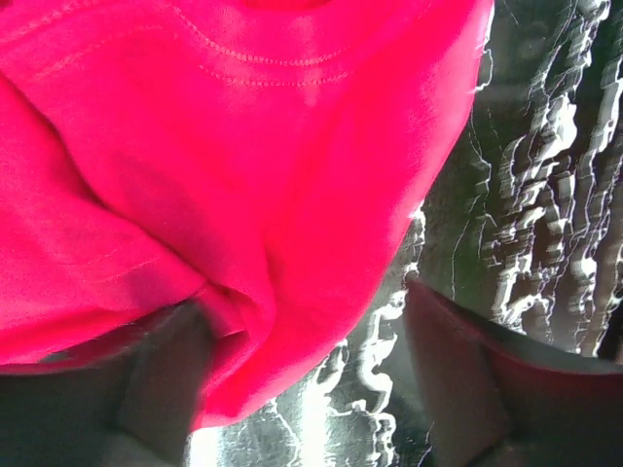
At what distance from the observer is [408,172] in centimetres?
15.5

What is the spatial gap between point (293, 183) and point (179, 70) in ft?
0.189

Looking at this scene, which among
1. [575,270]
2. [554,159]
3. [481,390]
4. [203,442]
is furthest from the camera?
[575,270]

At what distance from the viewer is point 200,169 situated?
5.44 inches

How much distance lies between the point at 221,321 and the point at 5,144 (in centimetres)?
8.8

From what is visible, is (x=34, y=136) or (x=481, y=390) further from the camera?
(x=34, y=136)

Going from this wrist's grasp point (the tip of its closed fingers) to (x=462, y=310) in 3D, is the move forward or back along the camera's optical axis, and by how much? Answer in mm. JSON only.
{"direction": "back", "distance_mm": 43}

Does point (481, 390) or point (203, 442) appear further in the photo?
point (203, 442)

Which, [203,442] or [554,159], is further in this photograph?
[554,159]

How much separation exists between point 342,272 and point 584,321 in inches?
12.80

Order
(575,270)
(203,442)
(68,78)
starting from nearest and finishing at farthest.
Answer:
(68,78), (203,442), (575,270)

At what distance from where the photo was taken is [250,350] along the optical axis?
0.157 meters

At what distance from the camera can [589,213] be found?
31.0 cm

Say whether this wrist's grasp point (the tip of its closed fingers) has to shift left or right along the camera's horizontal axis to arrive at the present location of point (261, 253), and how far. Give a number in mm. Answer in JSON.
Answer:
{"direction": "left", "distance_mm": 20}

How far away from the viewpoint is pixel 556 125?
26.0 cm

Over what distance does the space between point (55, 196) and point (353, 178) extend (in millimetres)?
105

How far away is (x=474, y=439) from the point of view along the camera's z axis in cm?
8.4

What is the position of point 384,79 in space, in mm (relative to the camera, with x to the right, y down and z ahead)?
(27, -61, 147)

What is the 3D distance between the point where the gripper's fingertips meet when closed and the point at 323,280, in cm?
1.4

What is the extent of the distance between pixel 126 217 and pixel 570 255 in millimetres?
337

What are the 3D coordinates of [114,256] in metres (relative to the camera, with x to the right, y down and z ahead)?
(-0.068, 0.006, 0.127)

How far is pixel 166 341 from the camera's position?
94 millimetres

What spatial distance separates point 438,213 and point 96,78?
0.633 ft

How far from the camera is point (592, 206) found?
0.309m

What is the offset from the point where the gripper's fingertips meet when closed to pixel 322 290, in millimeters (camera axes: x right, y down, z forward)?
(5, 3, 14)

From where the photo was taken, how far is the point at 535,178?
0.881 feet

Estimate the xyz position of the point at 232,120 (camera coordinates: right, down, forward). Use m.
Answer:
(-0.031, -0.043, 0.140)
